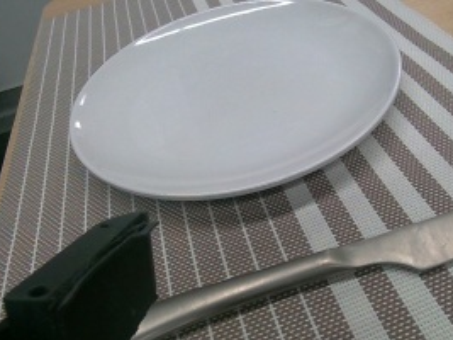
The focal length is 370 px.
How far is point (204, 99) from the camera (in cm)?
23.5
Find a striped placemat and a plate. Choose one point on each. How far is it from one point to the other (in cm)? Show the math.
Striped placemat: at (385, 335), depth: about 13.2 cm
Plate: at (251, 89), depth: about 23.5 cm
Offset across the image: about 13.3 cm
Depth offset = 23.5 - 13.2 = 10.3 cm
Distance = sqrt(offset across the image^2 + depth offset^2) = sqrt(13.3^2 + 10.3^2) = 16.8 cm
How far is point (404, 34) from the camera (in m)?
0.259
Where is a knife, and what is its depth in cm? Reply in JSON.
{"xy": [418, 247], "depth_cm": 15.0}
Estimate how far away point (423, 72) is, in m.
0.229
